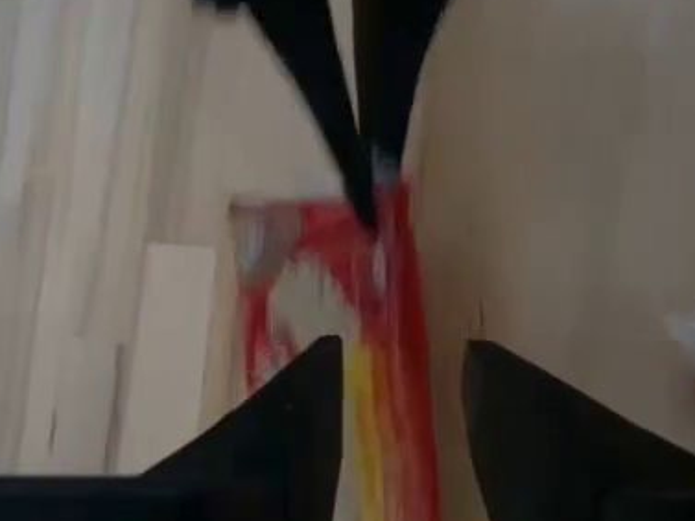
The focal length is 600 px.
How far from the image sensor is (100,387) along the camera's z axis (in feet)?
0.897

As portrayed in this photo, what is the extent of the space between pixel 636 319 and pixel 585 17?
10.8 centimetres

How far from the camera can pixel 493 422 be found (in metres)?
0.088

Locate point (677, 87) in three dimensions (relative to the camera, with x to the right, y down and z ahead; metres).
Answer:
(0.110, -0.058, 0.197)

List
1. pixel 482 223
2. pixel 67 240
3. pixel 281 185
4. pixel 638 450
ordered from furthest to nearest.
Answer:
1. pixel 67 240
2. pixel 281 185
3. pixel 482 223
4. pixel 638 450

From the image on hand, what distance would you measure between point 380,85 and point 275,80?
4.76 inches

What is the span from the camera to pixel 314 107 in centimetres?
14.7

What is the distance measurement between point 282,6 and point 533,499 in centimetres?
11.1

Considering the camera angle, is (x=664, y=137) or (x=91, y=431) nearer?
(x=664, y=137)

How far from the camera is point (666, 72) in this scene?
0.651ft

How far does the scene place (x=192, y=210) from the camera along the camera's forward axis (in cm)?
26.5

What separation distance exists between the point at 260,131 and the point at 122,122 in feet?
0.255

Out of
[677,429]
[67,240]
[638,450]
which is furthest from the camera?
[67,240]

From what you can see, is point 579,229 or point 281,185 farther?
point 281,185

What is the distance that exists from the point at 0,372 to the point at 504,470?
0.290 m

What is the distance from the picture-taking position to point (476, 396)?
9.6 centimetres

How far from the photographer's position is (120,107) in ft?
0.947

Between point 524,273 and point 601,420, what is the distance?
14.1 cm

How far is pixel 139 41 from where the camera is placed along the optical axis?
0.290 meters

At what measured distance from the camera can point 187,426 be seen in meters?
0.254

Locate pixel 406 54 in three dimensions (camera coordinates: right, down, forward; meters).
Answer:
(0.014, -0.050, 0.143)

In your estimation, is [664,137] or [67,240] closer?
[664,137]

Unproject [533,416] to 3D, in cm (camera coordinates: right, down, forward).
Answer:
(2.3, 2.0, 7.4)
